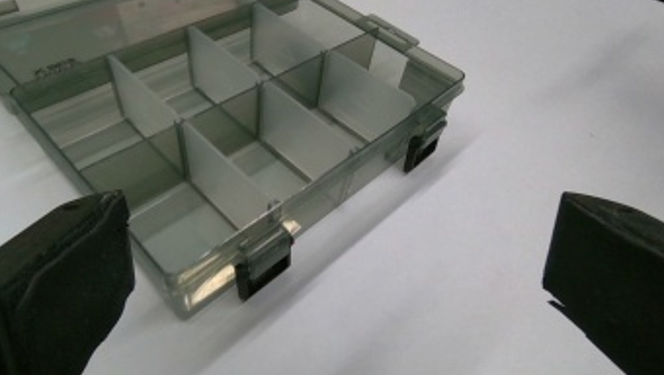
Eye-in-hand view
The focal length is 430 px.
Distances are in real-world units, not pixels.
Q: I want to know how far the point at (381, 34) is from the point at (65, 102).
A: about 7.3 in
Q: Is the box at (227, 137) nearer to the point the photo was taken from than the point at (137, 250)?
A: no
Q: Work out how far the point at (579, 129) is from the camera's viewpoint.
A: about 11.8 in
